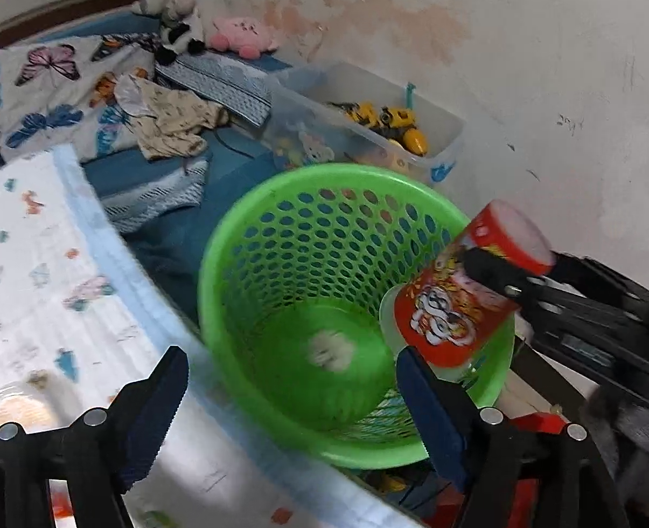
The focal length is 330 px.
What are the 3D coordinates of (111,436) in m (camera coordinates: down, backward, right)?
(0.042, -0.060, -0.050)

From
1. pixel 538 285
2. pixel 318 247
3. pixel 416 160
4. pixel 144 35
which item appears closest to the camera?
pixel 538 285

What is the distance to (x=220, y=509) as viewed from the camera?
0.16 m

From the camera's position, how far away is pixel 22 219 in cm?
25.2

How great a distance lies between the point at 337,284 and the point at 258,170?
0.49 m

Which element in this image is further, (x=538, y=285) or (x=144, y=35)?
(x=144, y=35)

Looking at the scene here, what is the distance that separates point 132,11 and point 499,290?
53.91 inches

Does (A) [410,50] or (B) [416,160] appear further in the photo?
(A) [410,50]

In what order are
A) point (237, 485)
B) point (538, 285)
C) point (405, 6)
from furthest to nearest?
point (405, 6)
point (237, 485)
point (538, 285)

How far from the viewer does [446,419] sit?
0.08 meters

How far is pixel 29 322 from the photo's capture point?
196 mm

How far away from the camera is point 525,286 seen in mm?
141

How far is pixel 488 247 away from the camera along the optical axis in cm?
17.0

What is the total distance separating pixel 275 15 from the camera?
84.4cm

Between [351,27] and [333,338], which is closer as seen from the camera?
[333,338]

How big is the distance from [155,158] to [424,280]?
823 mm

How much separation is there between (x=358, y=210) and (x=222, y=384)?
0.756 ft

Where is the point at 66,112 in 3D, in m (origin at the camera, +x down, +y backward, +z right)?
(-0.450, -0.677, -0.741)

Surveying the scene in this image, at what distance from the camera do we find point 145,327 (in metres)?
0.23

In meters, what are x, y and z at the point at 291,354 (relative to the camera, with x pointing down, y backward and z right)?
(0.126, -0.452, -0.045)

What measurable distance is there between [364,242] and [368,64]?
0.67 metres

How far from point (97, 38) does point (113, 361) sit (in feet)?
3.56

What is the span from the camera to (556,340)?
0.369 ft
